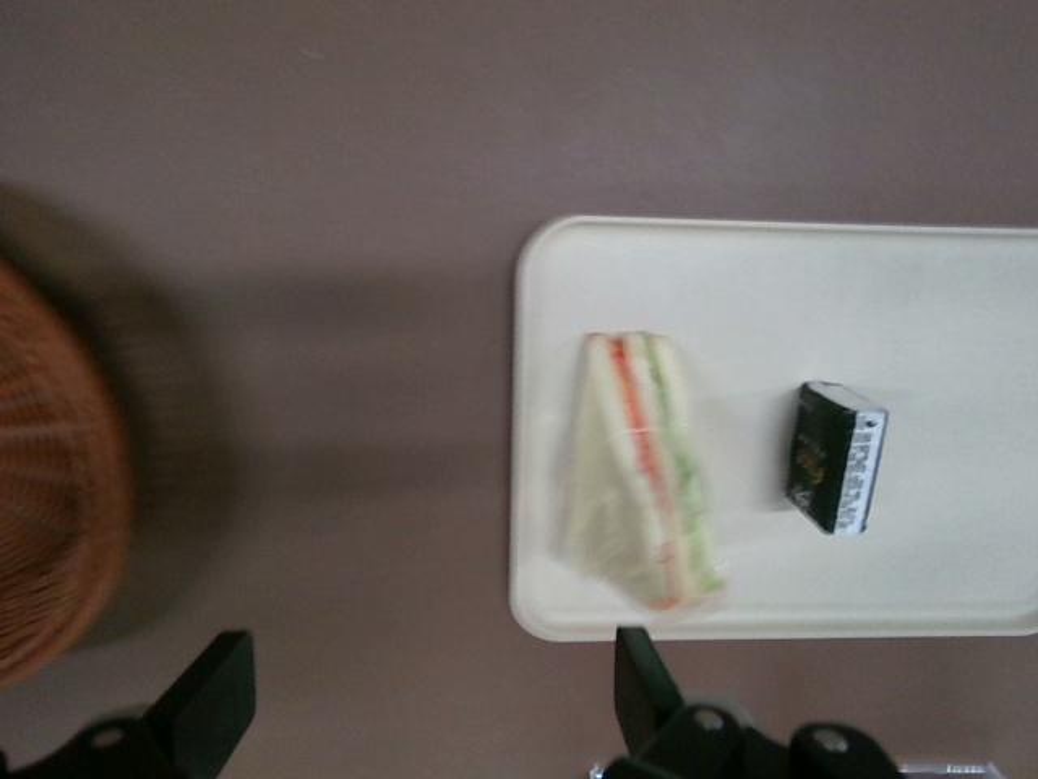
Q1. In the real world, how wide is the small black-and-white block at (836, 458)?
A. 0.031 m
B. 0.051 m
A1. B

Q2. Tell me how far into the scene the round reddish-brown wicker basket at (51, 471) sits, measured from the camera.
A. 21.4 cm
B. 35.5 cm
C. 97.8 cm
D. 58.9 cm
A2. B

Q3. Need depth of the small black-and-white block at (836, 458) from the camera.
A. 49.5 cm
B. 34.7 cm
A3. B

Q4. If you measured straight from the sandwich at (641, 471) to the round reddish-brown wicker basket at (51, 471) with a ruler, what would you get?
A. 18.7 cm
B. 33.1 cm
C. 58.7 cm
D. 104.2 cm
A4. B

